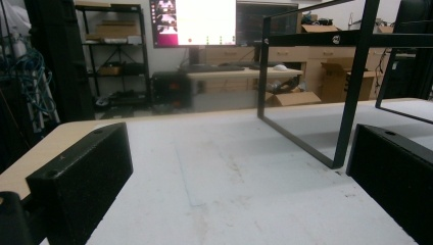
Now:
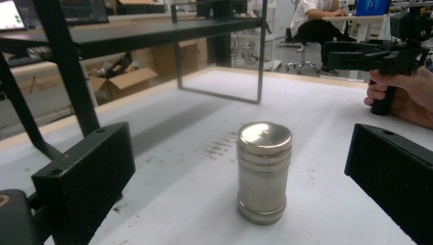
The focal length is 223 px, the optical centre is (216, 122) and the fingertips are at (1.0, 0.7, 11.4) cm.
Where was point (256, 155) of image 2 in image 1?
out of view
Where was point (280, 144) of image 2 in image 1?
out of view
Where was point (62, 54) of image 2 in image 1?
[363, 40]
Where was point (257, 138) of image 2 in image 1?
out of view
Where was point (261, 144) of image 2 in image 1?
out of view
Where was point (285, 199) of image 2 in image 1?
out of view
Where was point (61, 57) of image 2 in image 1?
[362, 42]
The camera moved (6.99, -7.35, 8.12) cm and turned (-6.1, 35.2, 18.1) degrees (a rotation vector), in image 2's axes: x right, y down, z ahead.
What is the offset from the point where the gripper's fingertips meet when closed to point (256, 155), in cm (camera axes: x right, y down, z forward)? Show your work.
Match in image 1: out of view, so can't triangulate
Estimated depth ≈ 15.4 cm
Right of the camera = (x − centre x) × depth ÷ focal length = (256 − 216) × 15.4 ÷ 223 = 2.8 cm
Down from the camera = (y − centre y) × depth ÷ focal length = (155 − 122) × 15.4 ÷ 223 = 2.3 cm
From the fingertips = (right, down, depth) − fingertips = (2.8, 2.3, 15.4) − (1.0, 0.7, 11.4) = (1.8, 1.6, 4.0) cm
Would the fingertips close on that exact spot? no
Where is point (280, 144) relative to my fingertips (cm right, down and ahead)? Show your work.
Match in image 1: out of view, so can't triangulate
Estimated depth ≈ 15.3 cm
Right of the camera = (x − centre x) × depth ÷ focal length = (280 − 216) × 15.3 ÷ 223 = 4.4 cm
Down from the camera = (y − centre y) × depth ÷ focal length = (144 − 122) × 15.3 ÷ 223 = 1.5 cm
From the fingertips = (right, down, depth) − fingertips = (4.4, 1.5, 15.3) − (1.0, 0.7, 11.4) = (3.4, 0.8, 3.9) cm
Would the fingertips close on that exact spot? no
